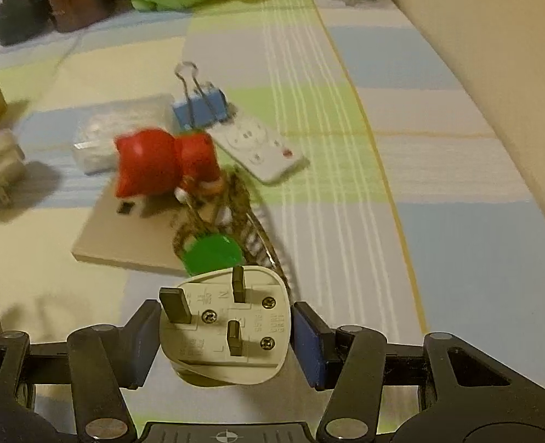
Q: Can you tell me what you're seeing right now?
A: I see a white three-pin plug between my black gripper fingers, above a table with a checked cloth, where a red object, a blue binder clip, a white remote-like item and a tan board lie close together.
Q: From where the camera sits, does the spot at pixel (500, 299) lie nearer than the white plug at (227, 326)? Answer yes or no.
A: no
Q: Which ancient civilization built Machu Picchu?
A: Machu Picchu was built by the Inca.
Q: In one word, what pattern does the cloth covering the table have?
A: Checked
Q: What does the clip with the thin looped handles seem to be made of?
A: It seems to be made of metal.
